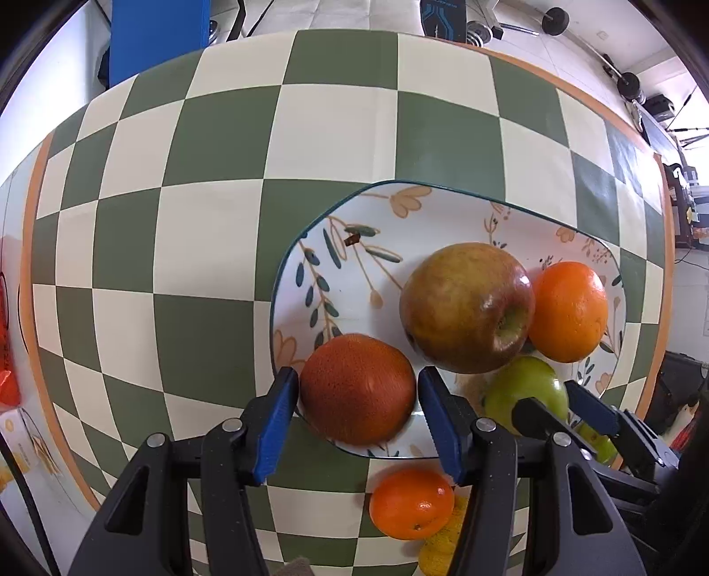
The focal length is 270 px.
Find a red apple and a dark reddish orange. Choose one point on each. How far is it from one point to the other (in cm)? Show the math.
Red apple: pixel (465, 305), depth ~ 10.0 cm
Dark reddish orange: pixel (359, 390), depth ~ 10.4 cm
Offset in the image plane ~ 5.3 cm
Depth offset = 10.4 - 10.0 = 0.4 cm
Straight-line distance = sqrt(offset in the image plane**2 + depth offset**2) = sqrt(5.3**2 + 0.4**2) = 5.3 cm
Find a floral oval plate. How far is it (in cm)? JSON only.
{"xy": [443, 188], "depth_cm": 12.7}
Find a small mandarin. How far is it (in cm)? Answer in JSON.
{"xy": [412, 503], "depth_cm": 13.9}
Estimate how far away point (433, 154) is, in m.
0.15
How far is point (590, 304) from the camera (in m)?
0.11
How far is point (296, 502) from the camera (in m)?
0.18
